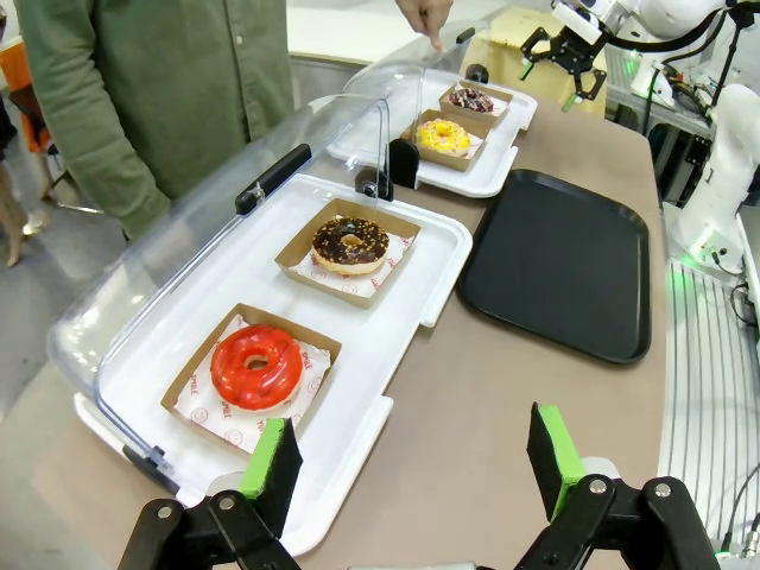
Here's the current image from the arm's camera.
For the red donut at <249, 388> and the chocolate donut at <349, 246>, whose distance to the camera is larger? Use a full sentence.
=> Checking the red donut at <249, 388> against the chocolate donut at <349, 246>, the farther from the camera turns out to be the chocolate donut.
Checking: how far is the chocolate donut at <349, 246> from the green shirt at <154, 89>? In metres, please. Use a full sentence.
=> The actual distance between the chocolate donut at <349, 246> and the green shirt at <154, 89> is close to 0.345 metres.
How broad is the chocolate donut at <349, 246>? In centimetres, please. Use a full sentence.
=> The breadth of the chocolate donut at <349, 246> is about 9.2 centimetres.
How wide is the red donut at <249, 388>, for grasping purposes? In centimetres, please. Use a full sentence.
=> The span of the red donut at <249, 388> from edge to edge is 9.1 centimetres.
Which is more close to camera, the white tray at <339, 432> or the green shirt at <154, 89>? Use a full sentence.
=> For the white tray at <339, 432> versus the green shirt at <154, 89>, closer to the camera is the white tray.
